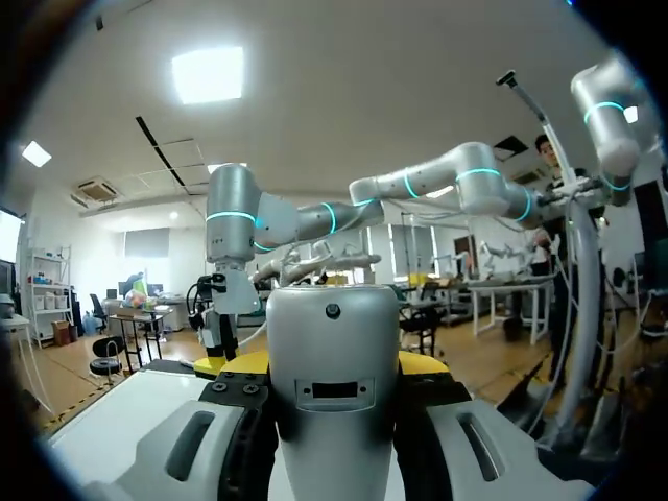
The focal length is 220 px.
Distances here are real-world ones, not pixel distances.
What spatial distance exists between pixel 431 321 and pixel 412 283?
2.435 meters

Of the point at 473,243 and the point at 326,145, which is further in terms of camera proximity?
the point at 473,243

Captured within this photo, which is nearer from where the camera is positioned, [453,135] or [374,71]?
[374,71]

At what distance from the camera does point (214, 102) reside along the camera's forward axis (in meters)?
1.429

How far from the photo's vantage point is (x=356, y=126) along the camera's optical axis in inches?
85.11

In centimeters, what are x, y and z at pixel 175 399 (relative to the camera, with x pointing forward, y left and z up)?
(28.2, 32.8, -28.4)

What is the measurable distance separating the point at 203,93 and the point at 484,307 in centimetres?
559.1

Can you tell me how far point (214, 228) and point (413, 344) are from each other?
2838mm

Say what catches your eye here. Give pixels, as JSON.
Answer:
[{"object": "probe", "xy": [334, 387]}]

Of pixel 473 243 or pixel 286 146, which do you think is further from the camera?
pixel 473 243

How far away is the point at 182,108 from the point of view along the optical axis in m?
1.325

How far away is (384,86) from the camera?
152.1cm

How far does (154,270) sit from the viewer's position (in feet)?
12.327

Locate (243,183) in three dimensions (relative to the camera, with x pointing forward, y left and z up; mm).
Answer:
(374, 180, 142)

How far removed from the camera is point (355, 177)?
3.450m

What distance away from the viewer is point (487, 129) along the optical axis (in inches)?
75.66

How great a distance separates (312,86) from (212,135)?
1.254m

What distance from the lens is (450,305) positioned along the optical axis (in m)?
4.100
